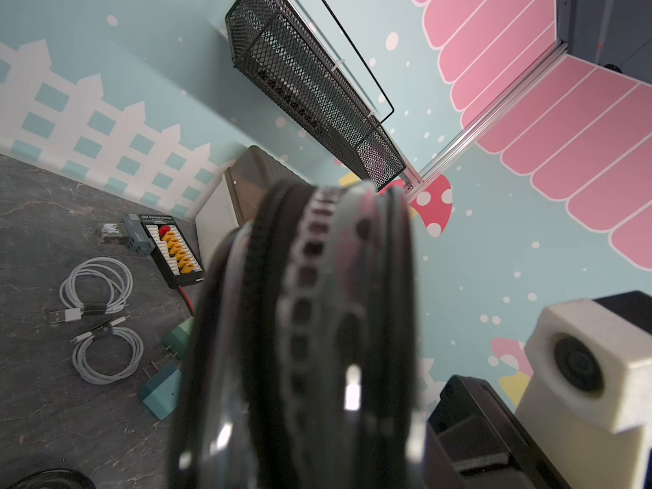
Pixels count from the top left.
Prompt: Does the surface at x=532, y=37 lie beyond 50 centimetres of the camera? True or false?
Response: true

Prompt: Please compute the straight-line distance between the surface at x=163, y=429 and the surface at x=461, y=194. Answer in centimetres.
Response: Close to 84.6 centimetres.

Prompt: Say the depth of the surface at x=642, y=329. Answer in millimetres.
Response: Looks like 87 millimetres.

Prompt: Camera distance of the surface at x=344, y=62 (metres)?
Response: Approximately 0.550 metres.

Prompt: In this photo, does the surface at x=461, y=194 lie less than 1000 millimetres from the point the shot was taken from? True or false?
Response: true

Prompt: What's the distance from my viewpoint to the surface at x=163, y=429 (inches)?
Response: Depth: 13.3 inches.

